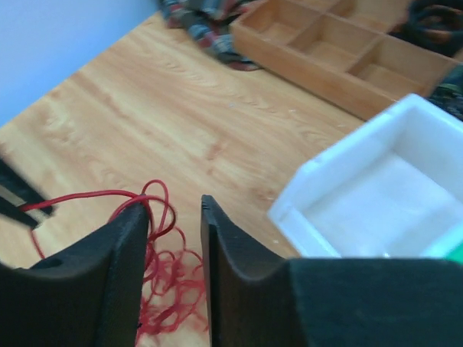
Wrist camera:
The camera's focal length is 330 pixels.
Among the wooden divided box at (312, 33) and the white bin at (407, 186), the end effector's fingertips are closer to the white bin.
